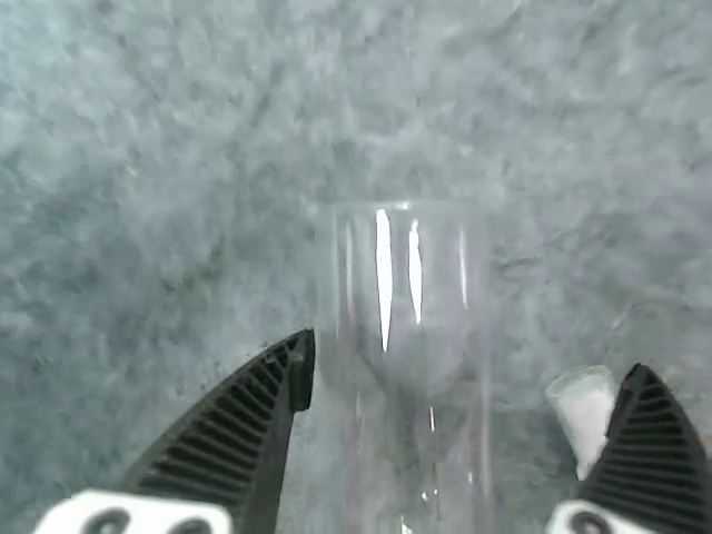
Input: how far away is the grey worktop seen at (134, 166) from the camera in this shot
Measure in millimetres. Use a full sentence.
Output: The estimated depth of the grey worktop seen at (134, 166) from the camera is 142 mm.
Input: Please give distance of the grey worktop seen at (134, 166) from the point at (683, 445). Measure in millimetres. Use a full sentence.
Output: The grey worktop seen at (134, 166) and the point at (683, 445) sit about 146 mm from each other.
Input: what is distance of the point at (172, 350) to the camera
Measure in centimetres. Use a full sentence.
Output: The z-distance from the camera to the point at (172, 350) is 14.0 cm.
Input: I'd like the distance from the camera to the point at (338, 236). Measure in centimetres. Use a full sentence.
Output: The point at (338, 236) appears at a camera distance of 14.3 cm.
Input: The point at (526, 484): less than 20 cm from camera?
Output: yep
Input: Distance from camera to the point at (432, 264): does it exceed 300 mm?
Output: nope
